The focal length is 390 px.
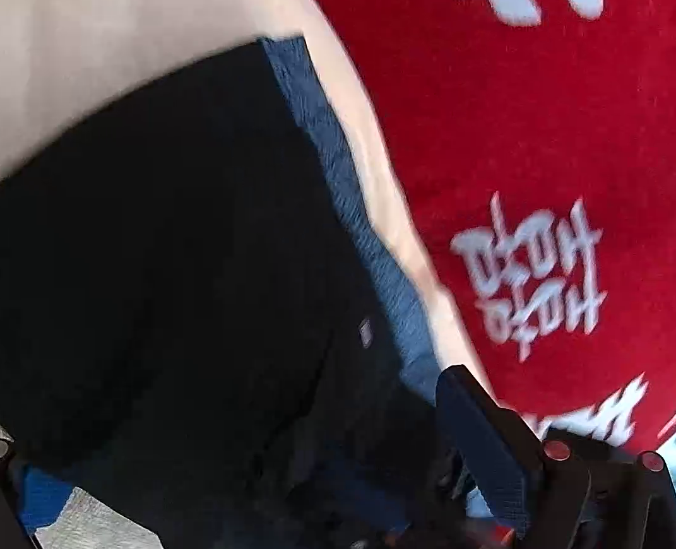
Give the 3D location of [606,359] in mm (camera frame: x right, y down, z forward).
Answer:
(334, 106, 389)

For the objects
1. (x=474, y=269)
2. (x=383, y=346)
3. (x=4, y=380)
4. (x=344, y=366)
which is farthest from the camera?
(x=474, y=269)

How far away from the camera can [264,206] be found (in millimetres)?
139

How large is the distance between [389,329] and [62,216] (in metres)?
0.181

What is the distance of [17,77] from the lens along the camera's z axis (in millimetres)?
73

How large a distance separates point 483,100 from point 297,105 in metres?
0.158

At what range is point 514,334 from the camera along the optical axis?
0.373 m

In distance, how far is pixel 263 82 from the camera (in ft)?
0.442

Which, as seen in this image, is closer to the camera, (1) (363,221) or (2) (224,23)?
(2) (224,23)

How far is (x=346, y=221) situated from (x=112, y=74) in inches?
4.72

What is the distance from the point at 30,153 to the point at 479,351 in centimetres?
42.4

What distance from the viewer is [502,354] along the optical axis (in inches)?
15.78

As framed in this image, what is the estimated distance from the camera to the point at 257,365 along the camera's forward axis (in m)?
0.139

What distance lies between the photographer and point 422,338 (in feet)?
0.865

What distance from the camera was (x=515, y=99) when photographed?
234mm

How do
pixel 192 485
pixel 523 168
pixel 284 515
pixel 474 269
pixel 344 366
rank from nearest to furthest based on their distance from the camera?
pixel 192 485
pixel 284 515
pixel 344 366
pixel 523 168
pixel 474 269

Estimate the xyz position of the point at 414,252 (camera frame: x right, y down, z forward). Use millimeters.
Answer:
(65, -18, 325)

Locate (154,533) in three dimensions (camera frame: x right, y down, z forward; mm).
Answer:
(-61, 96, 107)

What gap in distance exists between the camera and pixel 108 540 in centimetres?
9.4

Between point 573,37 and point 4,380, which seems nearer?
point 4,380

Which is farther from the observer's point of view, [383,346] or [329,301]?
[383,346]

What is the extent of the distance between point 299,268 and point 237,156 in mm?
51

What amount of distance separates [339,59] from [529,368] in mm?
381
